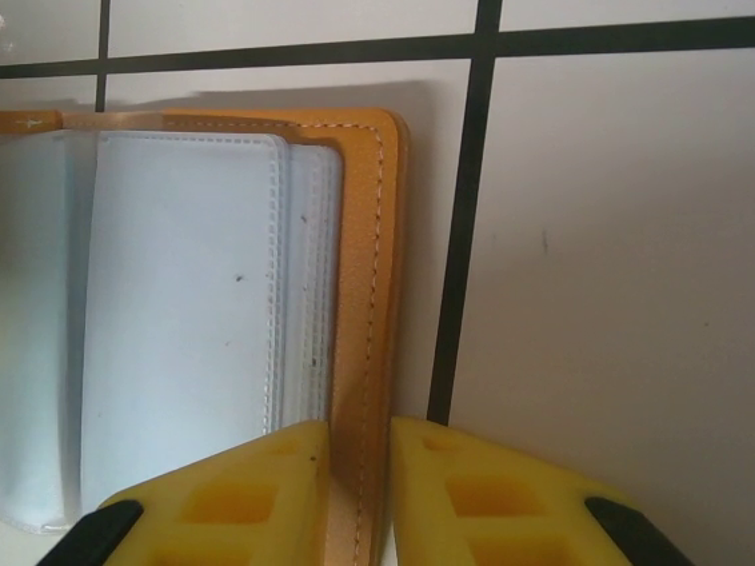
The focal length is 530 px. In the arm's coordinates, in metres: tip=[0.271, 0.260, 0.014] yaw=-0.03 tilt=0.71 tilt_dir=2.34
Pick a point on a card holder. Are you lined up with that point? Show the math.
Card holder: at (371, 246)
Spot straight below the gripper: (360, 445)
Error right in the image ~ 0.005 m
Error up in the image ~ 0.035 m
Image right, in the arm's axes = (cos(yaw), sin(yaw)) = (cos(-0.03), sin(-0.03)) = (1.000, -0.030)
Image up, in the arm's axes = (-sin(yaw), cos(yaw)) = (0.030, 1.000)
Move = error right * image right + error up * image up = 0.005 * (1.000, -0.030) + 0.035 * (0.030, 1.000) = (0.006, 0.035) m
New position = tip + move = (0.271, 0.260) + (0.006, 0.035) = (0.277, 0.295) m
Distance to move = sqrt(0.006**2 + 0.035**2) = 0.036 m
Lined up (within 0.02 m)? 0.036 >= 0.02, so no
